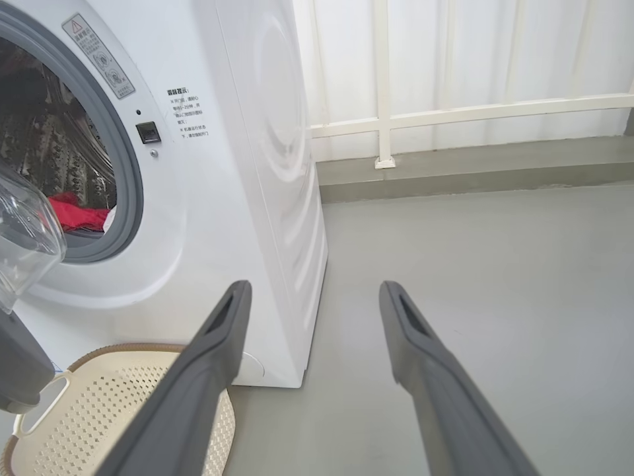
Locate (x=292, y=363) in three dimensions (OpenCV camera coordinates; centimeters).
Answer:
(-3.8, 19.0, 49.3)

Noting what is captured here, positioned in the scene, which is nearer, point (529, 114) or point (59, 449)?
point (59, 449)

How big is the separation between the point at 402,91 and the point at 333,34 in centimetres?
28.4

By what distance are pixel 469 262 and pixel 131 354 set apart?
0.717 meters

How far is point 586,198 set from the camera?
906 millimetres

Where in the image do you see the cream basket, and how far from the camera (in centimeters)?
(101, 422), 52.2 centimeters

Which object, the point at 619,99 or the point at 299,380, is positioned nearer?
the point at 299,380

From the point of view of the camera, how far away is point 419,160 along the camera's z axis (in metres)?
1.140

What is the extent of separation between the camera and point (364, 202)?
1.071 m

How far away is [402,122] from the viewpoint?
1.053 metres

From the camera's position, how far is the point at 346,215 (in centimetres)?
102.2

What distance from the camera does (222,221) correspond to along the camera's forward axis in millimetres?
364

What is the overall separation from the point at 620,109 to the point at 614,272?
723 millimetres

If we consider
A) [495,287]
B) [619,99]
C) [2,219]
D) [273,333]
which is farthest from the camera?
[619,99]

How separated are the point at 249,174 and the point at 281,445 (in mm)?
402

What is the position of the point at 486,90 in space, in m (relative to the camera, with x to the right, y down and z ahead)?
(0.535, -0.468, 1.038)

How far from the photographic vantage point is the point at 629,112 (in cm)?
105.2

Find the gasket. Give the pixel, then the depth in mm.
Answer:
[92,248], 440 mm

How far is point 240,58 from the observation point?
1.108 feet
